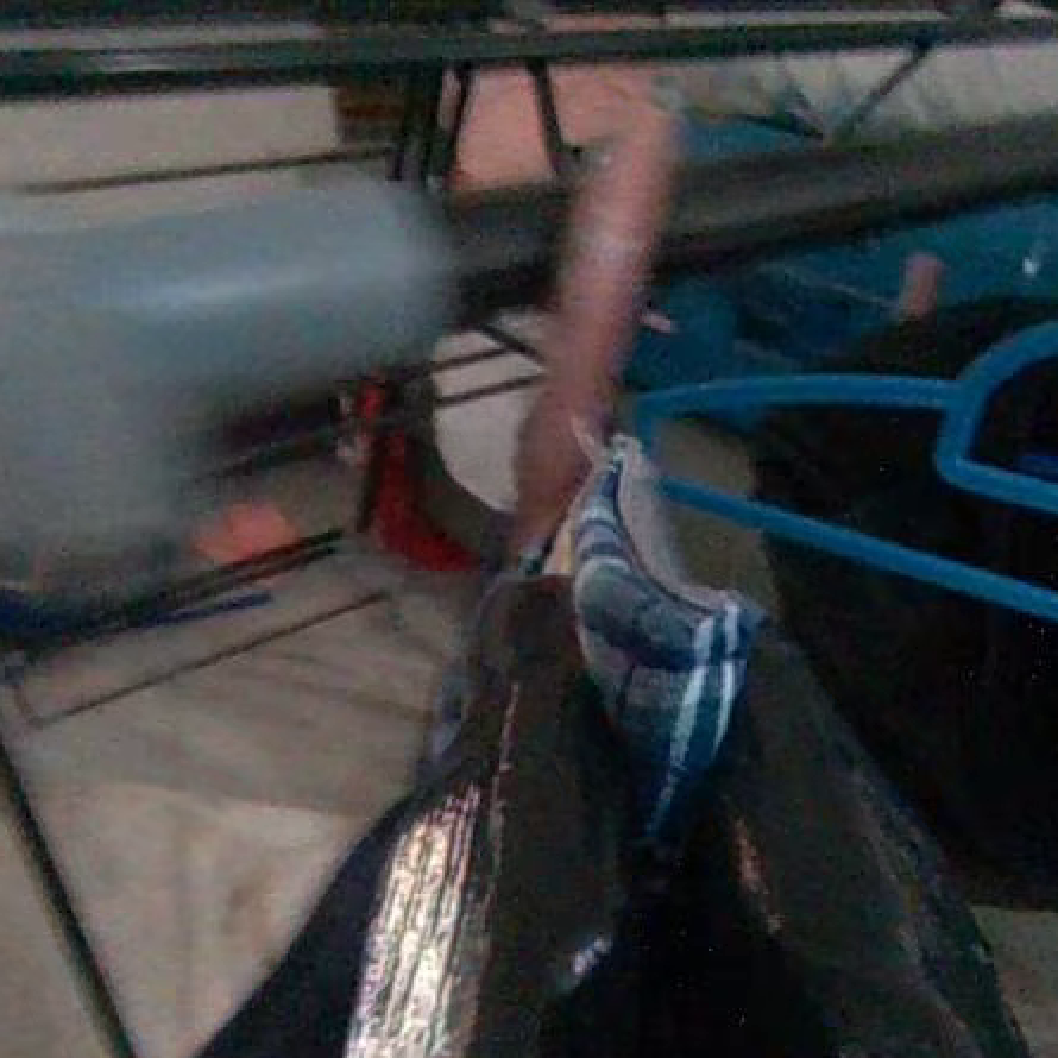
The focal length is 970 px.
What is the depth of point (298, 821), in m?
1.006
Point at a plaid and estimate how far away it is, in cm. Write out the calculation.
Pixel: (664, 640)
Endpoints: (587, 658), (748, 601)
Size in the image = √((748 - 587)² + (658 - 601)²) = 171 px
True size ≈ 1.3 cm
Depth = focal length × true size / size in the image = 970 × 1.3 / 171 = 7.4 cm
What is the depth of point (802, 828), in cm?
6.1
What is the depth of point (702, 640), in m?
0.067
